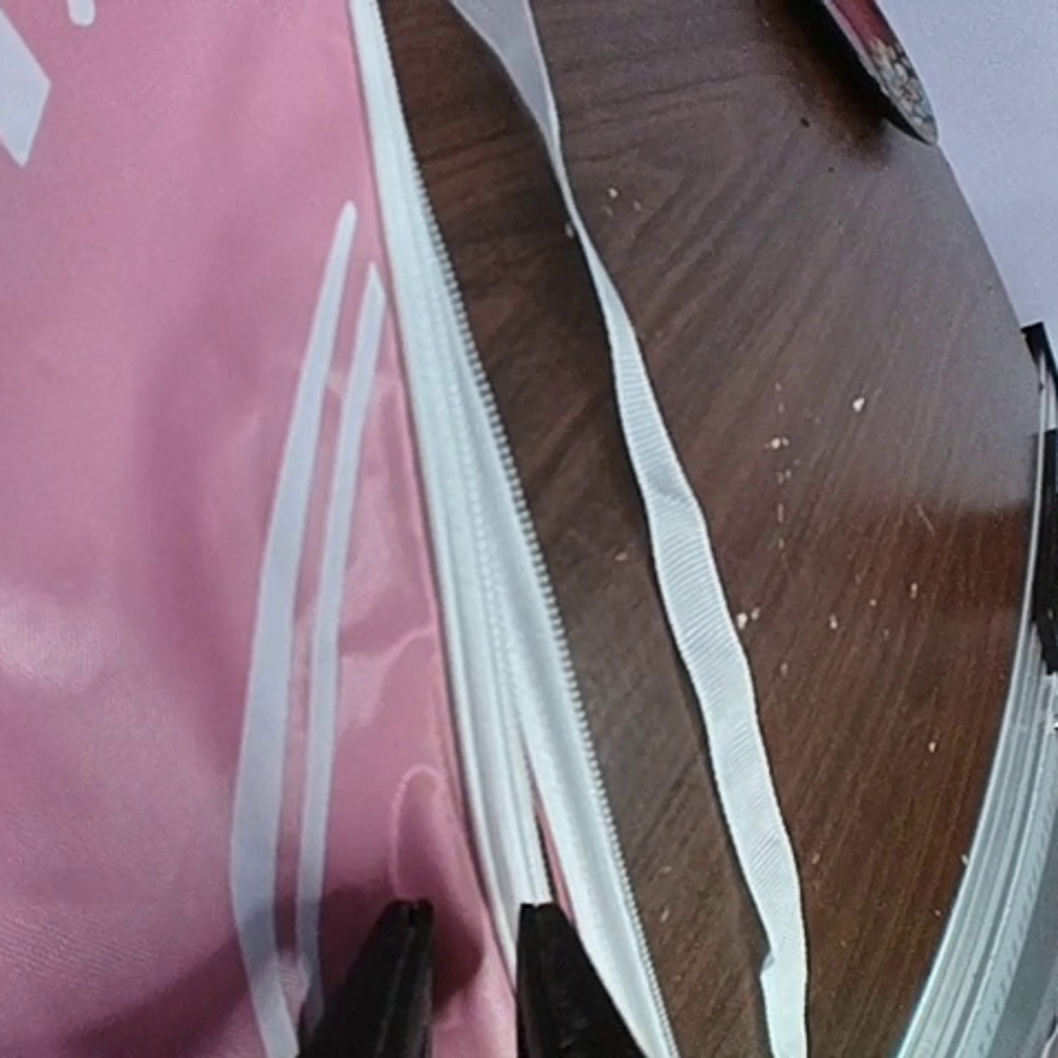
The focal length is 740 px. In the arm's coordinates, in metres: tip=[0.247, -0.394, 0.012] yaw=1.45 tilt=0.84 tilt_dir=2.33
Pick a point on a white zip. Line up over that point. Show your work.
White zip: at (523, 728)
Going straight down, the gripper lands at: (438, 919)
Error right in the image ≈ 0.016 m
Error up in the image ≈ 0.028 m
Image right, in the arm's axes = (cos(yaw), sin(yaw)) = (cos(1.45), sin(1.45)) = (0.121, 0.993)
Image up, in the arm's axes = (-sin(yaw), cos(yaw)) = (-0.993, 0.121)
Move = error right × image right + error up × image up = 0.016 × (0.121, 0.993) + 0.028 × (-0.993, 0.121) = (-0.026, 0.019) m
New position = tip + move = (0.247, -0.394) + (-0.026, 0.019) = (0.221, -0.375) m
Length of the move = √((-0.026)² + 0.019²) = 0.032 m
Lined up before moving (within 0.02 m)? 0.032 ≥ 0.02, so no
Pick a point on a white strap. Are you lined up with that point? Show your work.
White strap: at (691, 585)
Going straight down, the gripper lands at: (438, 919)
Error right in the image ≈ 0.060 m
Error up in the image ≈ 0.055 m
Image right, in the arm's axes = (cos(yaw), sin(yaw)) = (cos(1.45), sin(1.45)) = (0.121, 0.993)
Image up, in the arm's axes = (-sin(yaw), cos(yaw)) = (-0.993, 0.121)
Move = error right × image right + error up × image up = 0.060 × (0.121, 0.993) + 0.055 × (-0.993, 0.121) = (-0.047, 0.066) m
New position = tip + move = (0.247, -0.394) + (-0.047, 0.066) = (0.200, -0.328) m
Length of the move = √((-0.047)² + 0.066²) = 0.081 m
Lined up (within 0.02 m)? 0.081 ≥ 0.02, so no
